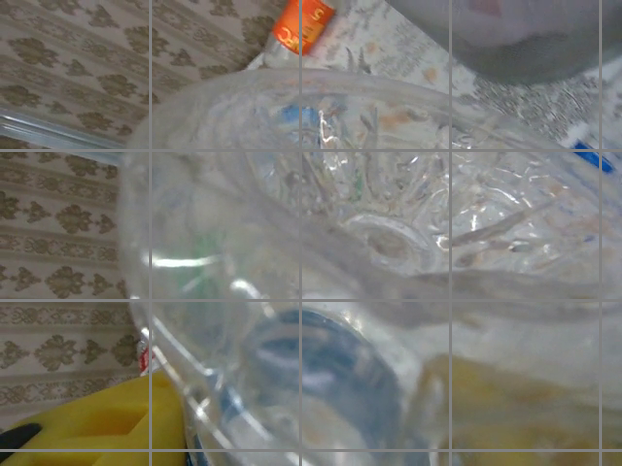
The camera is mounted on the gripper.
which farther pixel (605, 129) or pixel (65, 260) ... pixel (65, 260)
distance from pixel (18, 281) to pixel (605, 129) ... 92.8 centimetres
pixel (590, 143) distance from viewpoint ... 26.2 centimetres
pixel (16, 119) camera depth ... 78.5 centimetres
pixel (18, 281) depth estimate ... 73.1 centimetres
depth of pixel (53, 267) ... 78.0 centimetres
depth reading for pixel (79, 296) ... 79.6 centimetres
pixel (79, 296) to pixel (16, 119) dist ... 39.3 centimetres
